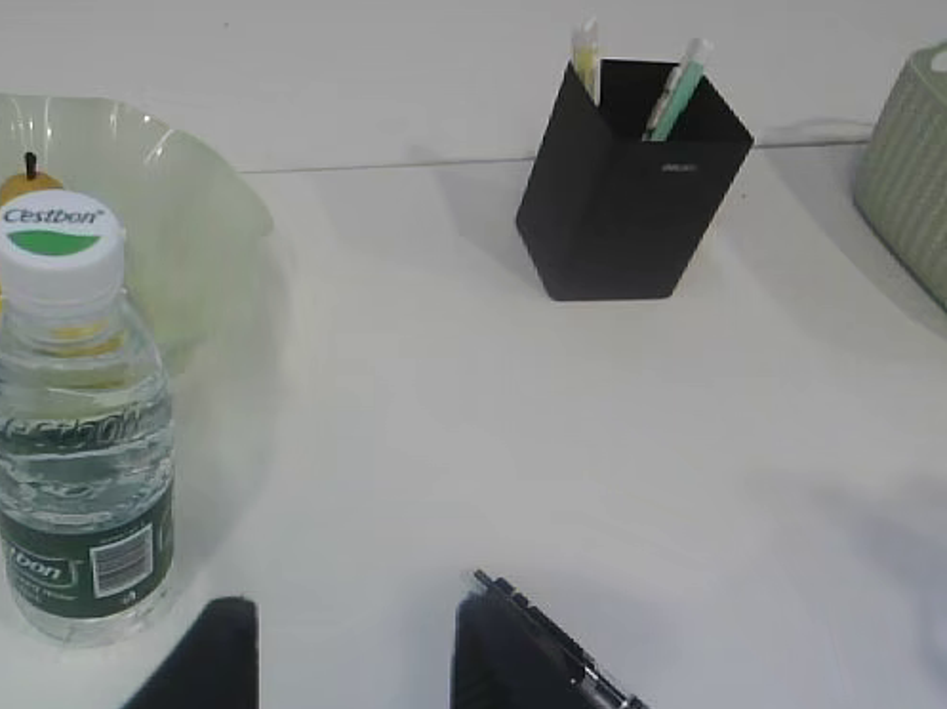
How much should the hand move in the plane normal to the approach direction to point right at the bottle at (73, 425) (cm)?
Left 7.7 cm / down 2.3 cm

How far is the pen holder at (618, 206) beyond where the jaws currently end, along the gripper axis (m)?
Around 0.374 m

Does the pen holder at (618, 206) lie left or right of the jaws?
Right

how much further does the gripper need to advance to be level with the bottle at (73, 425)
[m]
Around 0.141 m

